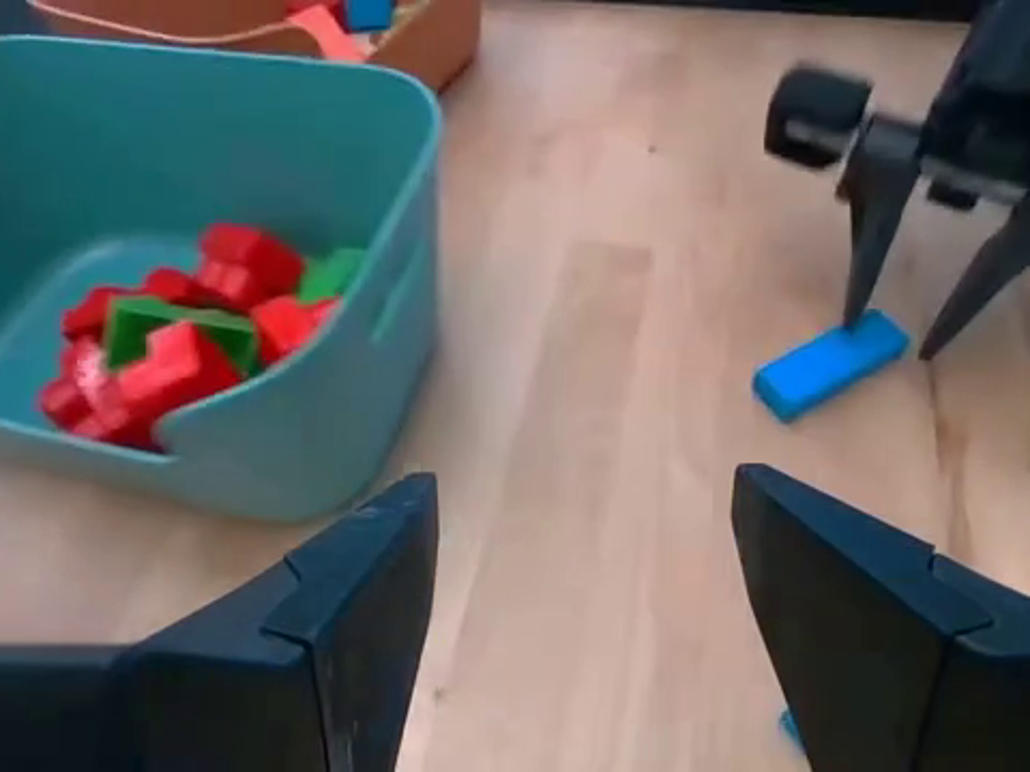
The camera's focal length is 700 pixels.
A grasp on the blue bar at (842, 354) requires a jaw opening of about 26 millimeters.
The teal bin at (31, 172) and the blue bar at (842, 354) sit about 433 millimeters from each other.
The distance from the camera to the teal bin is 377 millimeters.
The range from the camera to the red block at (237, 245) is 346 millimeters.
